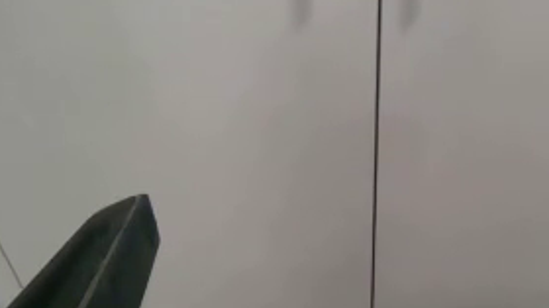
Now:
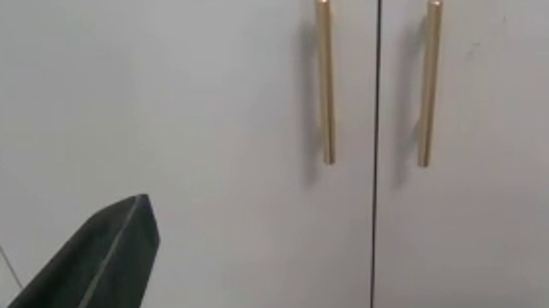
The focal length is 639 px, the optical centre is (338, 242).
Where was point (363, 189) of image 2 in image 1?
[365, 31]
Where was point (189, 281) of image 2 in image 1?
[160, 167]
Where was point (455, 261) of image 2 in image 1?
[474, 134]
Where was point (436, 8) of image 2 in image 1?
out of view
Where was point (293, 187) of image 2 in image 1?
[280, 30]
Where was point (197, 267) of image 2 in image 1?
[168, 148]
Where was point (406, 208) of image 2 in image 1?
[417, 59]
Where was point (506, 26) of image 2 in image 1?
out of view
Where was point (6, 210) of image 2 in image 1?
out of view
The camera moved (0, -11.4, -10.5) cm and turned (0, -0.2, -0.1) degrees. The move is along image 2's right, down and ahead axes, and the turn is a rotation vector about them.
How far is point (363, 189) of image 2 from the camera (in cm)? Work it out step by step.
Match in image 1: (365, 31)
Lens distortion: small
Without the rotation = (365, 31) rotated by (0, 0.2, 0.1) degrees = (368, 31)
Disparity in y = 31 - 189 = -158 px
Pixels from centre = 31 - 242 = -211 px
Depth = (focal length × move down - pixels from centre × move ahead) / disparity = (639 × (-11.4) - (-211) × (-10.5)) / (-158) = (-7284.6 - 2215.5) / (-158) = -9500.1 / (-158) = 60.1 cm
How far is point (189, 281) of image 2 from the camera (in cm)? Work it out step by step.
Match in image 1: (160, 167)
Lens distortion: small
Without the rotation = (160, 167) rotated by (0, 0.2, 0.1) degrees = (163, 167)
Disparity in y = 167 - 281 = -114 px
Pixels from centre = 167 - 242 = -75 px
Depth = (focal length × move down - pixels from centre × move ahead) / disparity = (639 × (-11.4) - (-75) × (-10.5)) / (-114) = (-7284.6 - 787.5) / (-114) = -8072.1 / (-114) = 70.8 cm
